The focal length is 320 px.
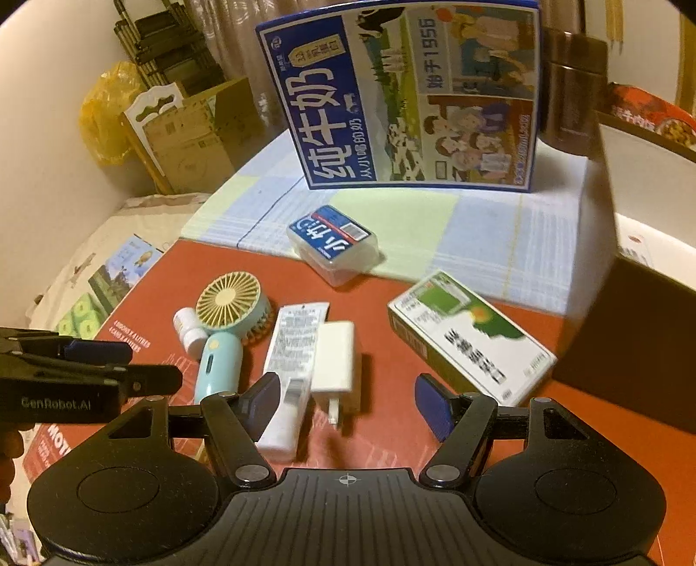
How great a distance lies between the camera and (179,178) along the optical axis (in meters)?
1.133

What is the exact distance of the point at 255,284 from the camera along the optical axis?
10.64 inches

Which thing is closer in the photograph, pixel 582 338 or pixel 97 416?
pixel 97 416

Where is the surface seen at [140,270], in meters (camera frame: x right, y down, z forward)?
(-0.486, -0.075, 0.659)

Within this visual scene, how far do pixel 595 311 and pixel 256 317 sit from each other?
24.1 cm

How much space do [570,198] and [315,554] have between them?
0.415 metres

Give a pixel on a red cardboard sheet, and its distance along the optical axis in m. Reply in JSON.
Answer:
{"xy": [392, 383], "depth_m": 0.225}

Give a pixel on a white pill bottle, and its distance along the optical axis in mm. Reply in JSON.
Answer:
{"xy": [189, 329], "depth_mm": 261}

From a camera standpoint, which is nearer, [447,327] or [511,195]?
[447,327]

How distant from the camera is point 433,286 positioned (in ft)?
0.776

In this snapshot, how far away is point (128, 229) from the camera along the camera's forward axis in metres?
1.101

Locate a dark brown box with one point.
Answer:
(631, 340)

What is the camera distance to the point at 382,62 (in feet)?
0.823

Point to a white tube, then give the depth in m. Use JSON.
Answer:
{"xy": [289, 362], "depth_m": 0.238}

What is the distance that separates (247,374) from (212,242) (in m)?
0.209

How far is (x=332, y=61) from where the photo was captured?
0.259 meters

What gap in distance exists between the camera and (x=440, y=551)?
37 mm

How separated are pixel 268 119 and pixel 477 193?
5.268 ft

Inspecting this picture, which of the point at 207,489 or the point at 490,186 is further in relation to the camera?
the point at 490,186

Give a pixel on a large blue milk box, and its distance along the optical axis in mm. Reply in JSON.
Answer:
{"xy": [409, 96], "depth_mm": 275}

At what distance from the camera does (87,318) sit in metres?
0.661

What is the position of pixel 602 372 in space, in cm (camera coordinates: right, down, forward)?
(16.4, 4.5, 15.8)

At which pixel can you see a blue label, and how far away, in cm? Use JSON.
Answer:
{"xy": [333, 244], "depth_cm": 28.1}
